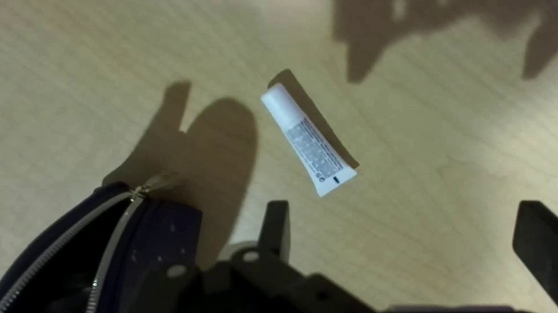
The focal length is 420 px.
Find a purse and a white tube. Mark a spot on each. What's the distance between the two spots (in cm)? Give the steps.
Purse: pixel (56, 305), depth ≈ 15.9 cm
White tube: pixel (330, 171), depth ≈ 24.2 cm
Offset across the image ≈ 11.7 cm
Depth offset = 24.2 - 15.9 = 8.3 cm
Total distance = sqrt(offset across the image^2 + depth offset^2) = sqrt(11.7^2 + 8.3^2) = 14.3 cm
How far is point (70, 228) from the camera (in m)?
0.169
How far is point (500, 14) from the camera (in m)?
0.228
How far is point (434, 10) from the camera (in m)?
0.226
